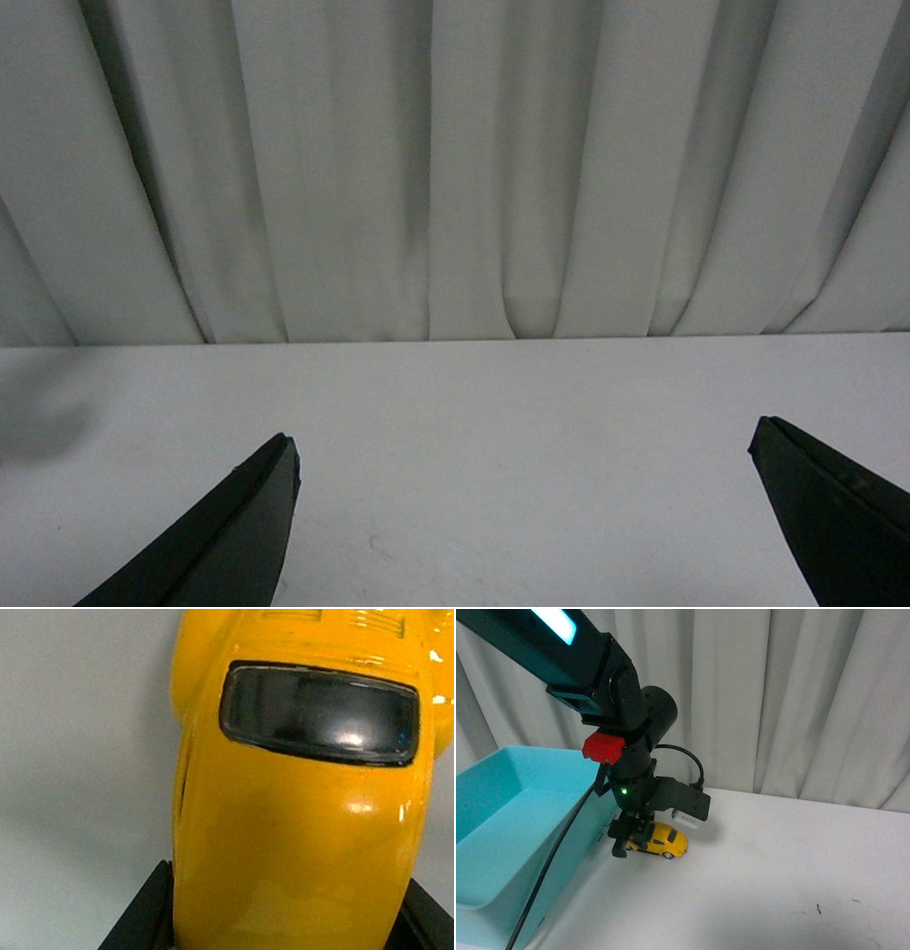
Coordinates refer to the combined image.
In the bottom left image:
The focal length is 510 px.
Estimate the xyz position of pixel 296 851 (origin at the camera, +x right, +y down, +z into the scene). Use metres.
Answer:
(0.010, 0.010, 0.070)

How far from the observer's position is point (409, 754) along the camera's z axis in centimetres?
6.9

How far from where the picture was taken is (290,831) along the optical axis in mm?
69

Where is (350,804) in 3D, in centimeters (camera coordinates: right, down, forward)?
(1.6, 0.3, 6.8)

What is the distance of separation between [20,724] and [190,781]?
66 mm

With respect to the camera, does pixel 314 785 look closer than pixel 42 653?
Yes

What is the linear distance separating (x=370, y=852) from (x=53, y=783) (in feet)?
0.28

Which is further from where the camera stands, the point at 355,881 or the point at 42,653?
the point at 42,653

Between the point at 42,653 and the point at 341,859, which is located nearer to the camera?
the point at 341,859

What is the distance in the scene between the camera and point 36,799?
0.430 feet

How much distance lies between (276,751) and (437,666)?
0.03 metres

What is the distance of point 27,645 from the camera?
0.358ft

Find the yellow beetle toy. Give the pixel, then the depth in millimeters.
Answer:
[311,773], 67 millimeters

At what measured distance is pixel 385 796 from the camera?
0.07m

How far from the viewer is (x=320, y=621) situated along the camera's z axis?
0.07 meters

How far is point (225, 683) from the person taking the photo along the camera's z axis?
0.07m

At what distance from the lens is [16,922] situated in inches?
6.31
